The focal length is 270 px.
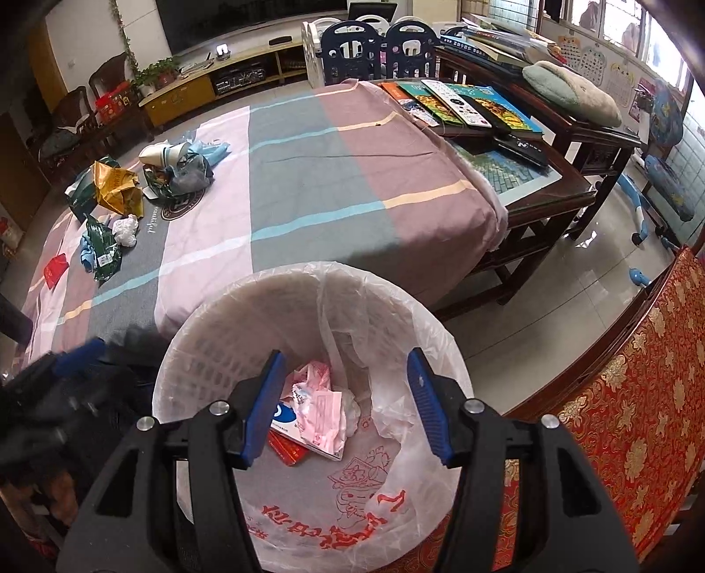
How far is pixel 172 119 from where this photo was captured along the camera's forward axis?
1.637m

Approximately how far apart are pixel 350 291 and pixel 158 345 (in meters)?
0.232

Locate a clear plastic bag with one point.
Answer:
(207, 353)

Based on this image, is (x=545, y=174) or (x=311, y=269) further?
(x=545, y=174)

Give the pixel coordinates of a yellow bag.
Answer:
(117, 187)

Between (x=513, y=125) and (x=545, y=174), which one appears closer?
(x=545, y=174)

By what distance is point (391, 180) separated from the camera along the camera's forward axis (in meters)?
0.317

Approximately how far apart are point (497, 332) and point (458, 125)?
558mm

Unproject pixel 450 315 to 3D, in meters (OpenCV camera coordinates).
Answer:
(0.264, 0.076, 0.669)

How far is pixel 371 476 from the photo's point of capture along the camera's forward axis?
10.58 inches

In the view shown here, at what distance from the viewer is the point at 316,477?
280mm

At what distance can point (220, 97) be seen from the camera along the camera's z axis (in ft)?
5.475

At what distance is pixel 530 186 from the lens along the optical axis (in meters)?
0.316

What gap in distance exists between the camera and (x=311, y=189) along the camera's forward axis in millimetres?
319

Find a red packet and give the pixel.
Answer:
(55, 267)

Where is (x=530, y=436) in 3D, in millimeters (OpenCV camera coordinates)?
(58, 48, 62)

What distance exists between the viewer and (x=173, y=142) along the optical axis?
0.470 metres

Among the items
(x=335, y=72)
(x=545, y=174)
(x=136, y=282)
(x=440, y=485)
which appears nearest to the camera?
(x=440, y=485)

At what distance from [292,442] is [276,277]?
219 millimetres

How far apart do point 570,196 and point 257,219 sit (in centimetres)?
46.7
